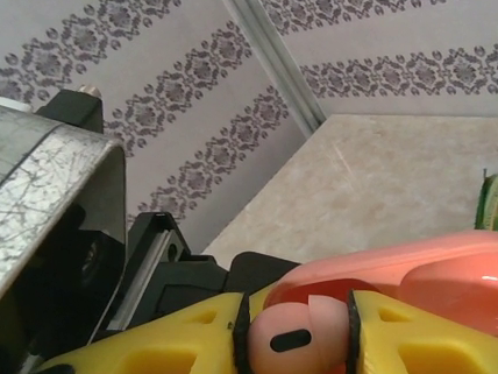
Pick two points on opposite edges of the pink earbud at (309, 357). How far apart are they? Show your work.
Real span ~ 1.8 cm
Endpoints: (248, 357), (346, 357)
Apparent span = 346 - 248 = 98 px
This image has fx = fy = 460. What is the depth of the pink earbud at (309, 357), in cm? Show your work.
Distance = focal length * real span / apparent span = 460 * 1.8 / 98 = 8.4 cm
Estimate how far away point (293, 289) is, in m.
0.097
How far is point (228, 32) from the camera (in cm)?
76.6
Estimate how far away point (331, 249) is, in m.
0.557
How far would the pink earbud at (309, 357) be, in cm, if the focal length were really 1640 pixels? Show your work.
Distance = focal length * real span / apparent span = 1640 * 1.8 / 98 = 30.1 cm
